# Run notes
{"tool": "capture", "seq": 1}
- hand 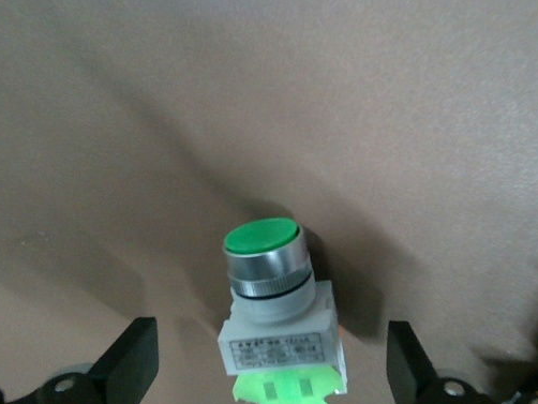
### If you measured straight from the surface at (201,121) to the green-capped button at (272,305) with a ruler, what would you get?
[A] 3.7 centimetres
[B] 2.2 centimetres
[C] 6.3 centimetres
[C]

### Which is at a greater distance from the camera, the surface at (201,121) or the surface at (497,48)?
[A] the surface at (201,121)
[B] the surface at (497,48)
[A]

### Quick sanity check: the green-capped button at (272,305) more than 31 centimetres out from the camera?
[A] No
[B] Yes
[A]

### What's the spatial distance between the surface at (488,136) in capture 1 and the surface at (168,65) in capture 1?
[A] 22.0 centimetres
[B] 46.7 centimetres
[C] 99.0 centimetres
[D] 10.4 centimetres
[D]

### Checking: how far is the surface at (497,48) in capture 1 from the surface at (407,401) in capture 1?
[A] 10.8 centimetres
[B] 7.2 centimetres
[A]

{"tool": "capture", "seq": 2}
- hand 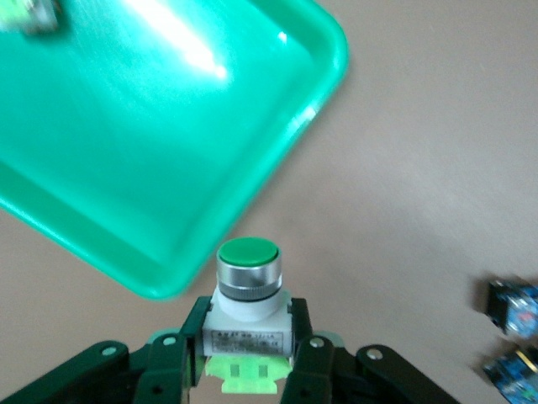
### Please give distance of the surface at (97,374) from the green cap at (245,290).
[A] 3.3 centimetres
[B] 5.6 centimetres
[B]

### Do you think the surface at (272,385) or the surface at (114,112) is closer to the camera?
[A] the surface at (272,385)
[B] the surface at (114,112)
[A]

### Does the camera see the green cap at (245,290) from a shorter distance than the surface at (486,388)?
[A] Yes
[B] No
[A]

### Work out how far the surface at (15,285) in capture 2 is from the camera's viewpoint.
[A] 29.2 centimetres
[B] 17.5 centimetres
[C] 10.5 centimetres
[A]

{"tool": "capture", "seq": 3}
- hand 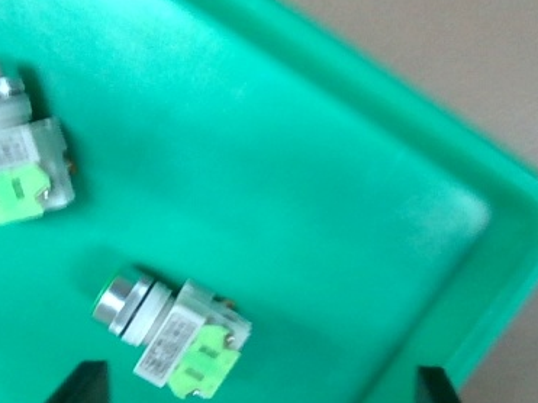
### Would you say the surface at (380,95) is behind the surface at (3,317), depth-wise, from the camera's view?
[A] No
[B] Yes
[A]

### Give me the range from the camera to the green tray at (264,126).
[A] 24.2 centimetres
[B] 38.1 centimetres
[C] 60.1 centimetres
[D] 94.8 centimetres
[A]

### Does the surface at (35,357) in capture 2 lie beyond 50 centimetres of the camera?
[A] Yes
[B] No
[B]

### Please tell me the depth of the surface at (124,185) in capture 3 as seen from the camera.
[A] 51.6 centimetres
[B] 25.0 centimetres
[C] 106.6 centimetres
[B]

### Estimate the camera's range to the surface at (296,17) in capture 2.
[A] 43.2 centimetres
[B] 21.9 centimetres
[B]

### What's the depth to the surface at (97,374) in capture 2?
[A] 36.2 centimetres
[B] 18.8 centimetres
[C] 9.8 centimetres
[C]

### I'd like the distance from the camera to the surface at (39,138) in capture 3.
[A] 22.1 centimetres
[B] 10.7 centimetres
[A]

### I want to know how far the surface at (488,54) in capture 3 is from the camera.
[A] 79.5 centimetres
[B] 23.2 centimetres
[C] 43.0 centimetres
[B]

